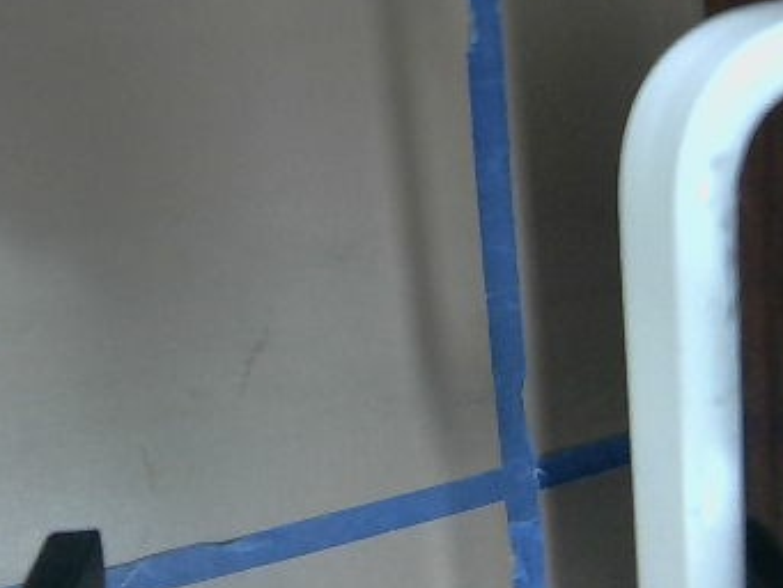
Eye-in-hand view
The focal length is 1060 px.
alignment move for the pale bent metal handle @ <676, 382> in inches? Just the number. Use signs: + is right and down. -> (1.4, -1.2)
